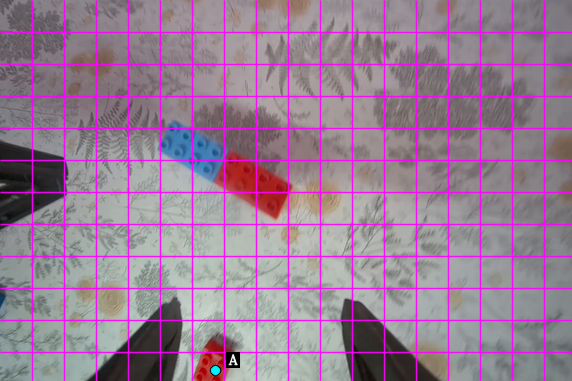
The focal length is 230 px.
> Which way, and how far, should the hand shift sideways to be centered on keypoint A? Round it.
5 cm to the left
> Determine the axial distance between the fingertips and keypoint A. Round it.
about 7 cm
